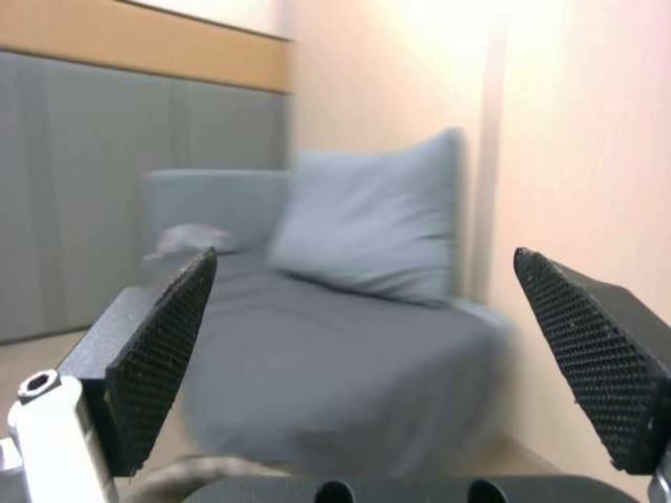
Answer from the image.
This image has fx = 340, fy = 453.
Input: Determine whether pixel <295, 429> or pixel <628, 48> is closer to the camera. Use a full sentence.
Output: Of the two, pixel <295, 429> and pixel <628, 48>, the one nearest the camera is pixel <295, 429>.
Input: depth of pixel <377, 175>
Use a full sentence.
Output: Along the camera's viewing axis, pixel <377, 175> is 1123 millimeters out.
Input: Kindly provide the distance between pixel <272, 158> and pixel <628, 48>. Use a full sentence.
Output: In the real scene, pixel <272, 158> and pixel <628, 48> are separated by 1459 millimeters, point to point.
